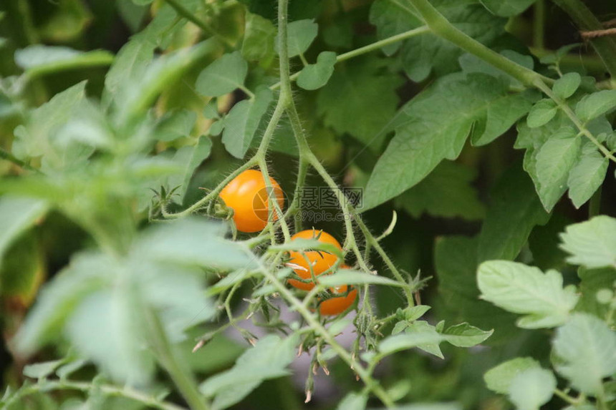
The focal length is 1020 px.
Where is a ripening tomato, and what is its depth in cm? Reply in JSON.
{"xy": [251, 200], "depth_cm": 41.4}
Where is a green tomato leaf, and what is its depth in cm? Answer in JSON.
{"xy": [434, 132], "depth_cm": 42.7}
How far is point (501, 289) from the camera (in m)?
0.313
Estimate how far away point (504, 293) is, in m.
0.312
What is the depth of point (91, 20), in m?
0.612
